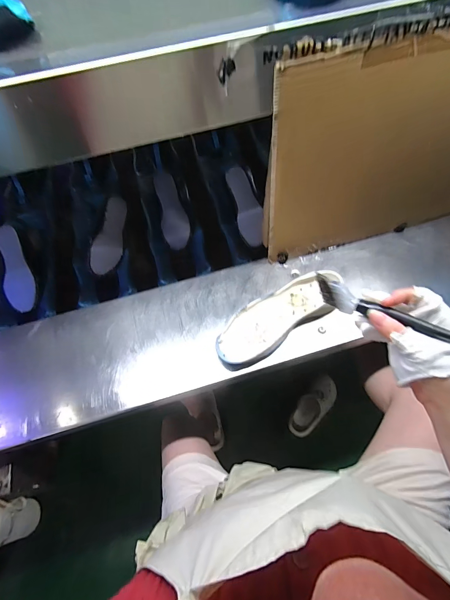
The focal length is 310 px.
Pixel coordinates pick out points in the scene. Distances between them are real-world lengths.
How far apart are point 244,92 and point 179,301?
0.469 m

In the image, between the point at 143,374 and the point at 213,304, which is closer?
the point at 143,374

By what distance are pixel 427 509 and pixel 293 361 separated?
1.002 ft

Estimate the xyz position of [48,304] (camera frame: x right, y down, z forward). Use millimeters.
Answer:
(-411, 9, 726)

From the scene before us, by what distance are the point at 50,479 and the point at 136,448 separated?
0.975 ft

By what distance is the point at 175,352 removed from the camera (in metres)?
0.612

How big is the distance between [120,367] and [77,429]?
0.412ft

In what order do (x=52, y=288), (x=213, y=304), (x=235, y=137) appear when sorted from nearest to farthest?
(x=213, y=304) < (x=52, y=288) < (x=235, y=137)

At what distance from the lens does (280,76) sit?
0.381 metres

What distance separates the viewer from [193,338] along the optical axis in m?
0.621

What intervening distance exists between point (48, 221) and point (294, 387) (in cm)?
100.1

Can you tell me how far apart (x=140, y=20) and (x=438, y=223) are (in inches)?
28.25

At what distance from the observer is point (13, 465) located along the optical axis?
58.2cm

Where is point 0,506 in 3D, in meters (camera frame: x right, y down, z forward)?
(-0.399, 0.367, 0.552)

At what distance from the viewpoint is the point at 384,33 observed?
37.2 cm

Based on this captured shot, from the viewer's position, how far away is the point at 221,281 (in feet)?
2.249

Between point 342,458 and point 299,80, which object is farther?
point 342,458

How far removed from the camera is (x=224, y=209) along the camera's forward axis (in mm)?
844

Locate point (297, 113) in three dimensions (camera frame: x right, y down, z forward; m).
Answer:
(0.098, -0.252, 0.419)

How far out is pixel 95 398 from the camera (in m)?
0.572

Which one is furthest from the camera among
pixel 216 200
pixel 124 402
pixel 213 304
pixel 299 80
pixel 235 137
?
pixel 235 137

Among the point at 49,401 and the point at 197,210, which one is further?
the point at 197,210

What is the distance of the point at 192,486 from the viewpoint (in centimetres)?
59.5
